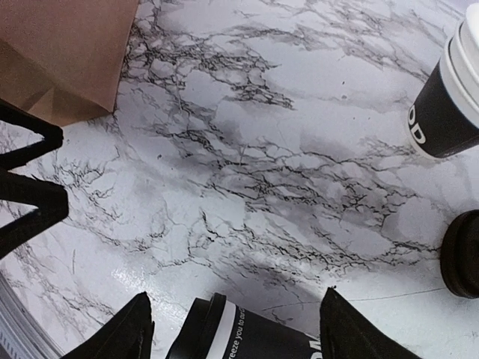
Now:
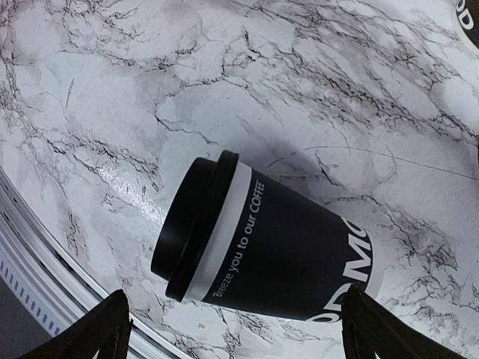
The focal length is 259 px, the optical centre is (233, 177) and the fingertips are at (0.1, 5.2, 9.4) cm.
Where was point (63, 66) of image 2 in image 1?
[63, 235]
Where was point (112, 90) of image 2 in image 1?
[107, 265]
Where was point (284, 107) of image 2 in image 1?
[242, 279]
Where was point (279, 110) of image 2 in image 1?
[238, 282]
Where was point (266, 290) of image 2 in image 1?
out of view
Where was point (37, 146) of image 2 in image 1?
[56, 300]
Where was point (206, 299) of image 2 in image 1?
out of view
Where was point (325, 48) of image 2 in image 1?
[273, 218]
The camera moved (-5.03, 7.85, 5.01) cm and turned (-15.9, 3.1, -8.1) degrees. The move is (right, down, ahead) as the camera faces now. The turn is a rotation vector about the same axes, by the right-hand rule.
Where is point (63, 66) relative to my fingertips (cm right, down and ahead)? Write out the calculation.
Match in image 1: (63, 235)
Lens distortion: too large to triangulate
Estimated depth ≈ 20.1 cm
Right of the camera ≈ -16.8 cm
Down from the camera ≈ -11.0 cm
From the fingertips = (right, down, depth) − fingertips = (-16.8, -11.0, 20.1) − (0.1, 5.2, 9.4) = (-16.9, -16.2, 10.7) cm
Between the fingers? no
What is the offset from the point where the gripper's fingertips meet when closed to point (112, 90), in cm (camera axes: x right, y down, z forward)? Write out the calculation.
Match in image 1: (107, 265)
Lens distortion: too large to triangulate
Estimated depth ≈ 19.5 cm
Right of the camera ≈ -10.2 cm
Down from the camera ≈ -7.3 cm
From the fingertips = (right, down, depth) − fingertips = (-10.2, -7.3, 19.5) − (0.1, 5.2, 9.4) = (-10.3, -12.5, 10.1) cm
Between the fingers? no
